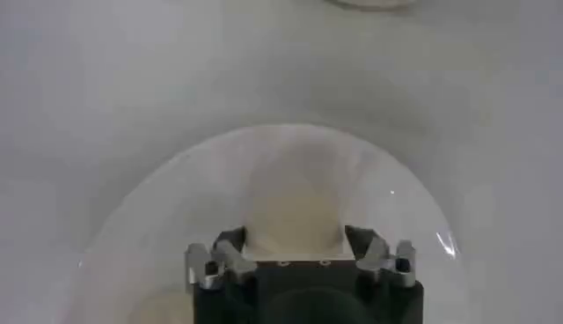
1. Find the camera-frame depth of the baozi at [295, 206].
The image puts the baozi at [295, 206] at a depth of 22.4 centimetres.
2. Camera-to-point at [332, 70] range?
The depth of the point at [332, 70] is 25.0 centimetres.
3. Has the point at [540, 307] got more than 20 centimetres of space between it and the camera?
Yes.
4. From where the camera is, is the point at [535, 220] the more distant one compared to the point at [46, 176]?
Yes.
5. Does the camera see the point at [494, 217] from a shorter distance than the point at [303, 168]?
No.
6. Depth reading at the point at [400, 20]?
The camera sees the point at [400, 20] at a depth of 26.5 centimetres.
